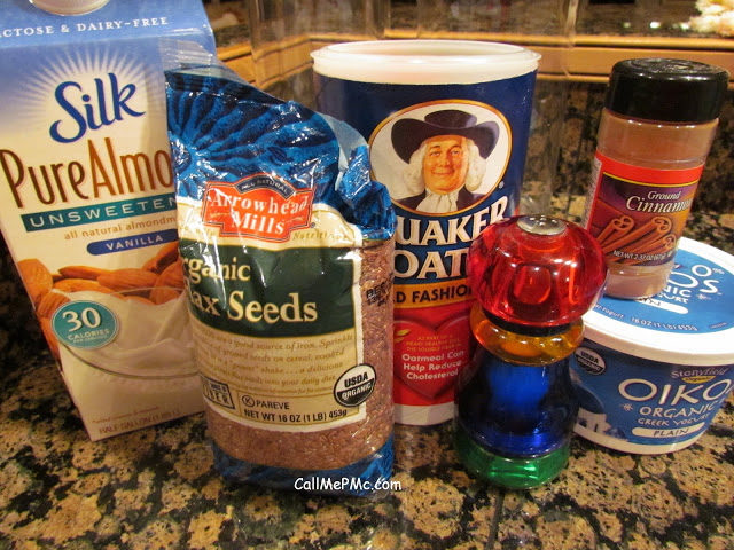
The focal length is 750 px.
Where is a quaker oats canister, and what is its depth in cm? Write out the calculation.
Pixel: (432, 181)
Opposite edges: (432, 40), (436, 422)
Apparent size = √((436 − 432)² + (422 − 40)²) = 382 px
True size ≈ 17.5 cm
Depth = focal length × true size / apparent size = 750 × 17.5 / 382 = 34.4 cm
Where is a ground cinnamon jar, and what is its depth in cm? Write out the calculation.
Pixel: (650, 166)
Opposite edges: (621, 297), (673, 61)
Apparent size = √((673 − 621)² + (297 − 61)²) = 242 px
True size ≈ 11.6 cm
Depth = focal length × true size / apparent size = 750 × 11.6 / 242 = 36.0 cm
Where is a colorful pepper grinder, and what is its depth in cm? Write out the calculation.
Pixel: (524, 346)
Opposite edges: (504, 486), (543, 215)
Apparent size = √((543 − 504)² + (486 − 215)²) = 274 px
True size ≈ 12.4 cm
Depth = focal length × true size / apparent size = 750 × 12.4 / 274 = 33.9 cm
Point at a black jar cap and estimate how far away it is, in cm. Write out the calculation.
Pixel: (666, 89)
Opposite edges: (607, 88), (724, 92)
Apparent size = √((724 − 607)² + (92 − 88)²) = 117 px
True size ≈ 5.2 cm
Depth = focal length × true size / apparent size = 750 × 5.2 / 117 = 33.3 cm
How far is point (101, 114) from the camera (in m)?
0.34
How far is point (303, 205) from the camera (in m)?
0.33
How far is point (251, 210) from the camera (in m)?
0.33
